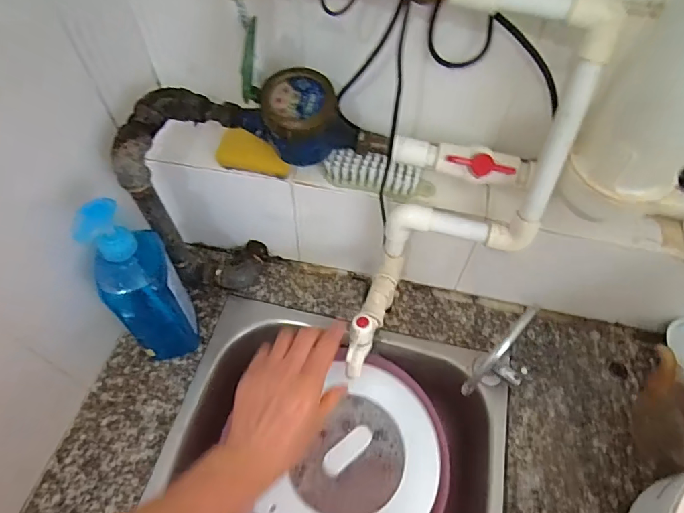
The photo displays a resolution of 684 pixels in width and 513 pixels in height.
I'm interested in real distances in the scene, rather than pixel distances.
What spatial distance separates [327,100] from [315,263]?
320mm

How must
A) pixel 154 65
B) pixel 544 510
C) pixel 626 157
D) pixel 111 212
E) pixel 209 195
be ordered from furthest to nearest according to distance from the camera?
1. pixel 209 195
2. pixel 154 65
3. pixel 544 510
4. pixel 111 212
5. pixel 626 157

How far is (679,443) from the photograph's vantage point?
589mm

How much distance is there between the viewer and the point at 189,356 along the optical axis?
655 millimetres

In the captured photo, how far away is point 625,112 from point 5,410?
0.673 m

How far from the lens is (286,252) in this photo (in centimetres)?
73.7

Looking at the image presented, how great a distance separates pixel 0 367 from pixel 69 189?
0.645 ft

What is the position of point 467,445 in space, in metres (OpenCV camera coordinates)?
(0.191, 0.285, 0.683)

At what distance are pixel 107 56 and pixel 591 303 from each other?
72.3 cm

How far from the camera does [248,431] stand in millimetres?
405

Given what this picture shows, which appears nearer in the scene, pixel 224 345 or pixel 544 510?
pixel 544 510

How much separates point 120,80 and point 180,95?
8.1 cm

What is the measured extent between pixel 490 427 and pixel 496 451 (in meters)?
0.029

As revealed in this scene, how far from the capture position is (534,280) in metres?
0.663

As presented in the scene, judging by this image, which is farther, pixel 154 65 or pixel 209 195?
pixel 209 195

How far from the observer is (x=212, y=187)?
2.193 ft

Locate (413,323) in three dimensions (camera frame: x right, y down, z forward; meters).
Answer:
(0.108, 0.101, 0.687)

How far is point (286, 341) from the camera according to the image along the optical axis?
456 mm

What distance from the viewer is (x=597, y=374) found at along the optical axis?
2.123 ft

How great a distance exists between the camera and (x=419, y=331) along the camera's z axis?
0.681 metres

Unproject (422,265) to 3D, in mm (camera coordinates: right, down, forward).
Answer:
(126, 14, 705)

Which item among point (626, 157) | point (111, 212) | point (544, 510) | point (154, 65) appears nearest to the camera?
point (626, 157)

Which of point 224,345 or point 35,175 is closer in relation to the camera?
point 35,175
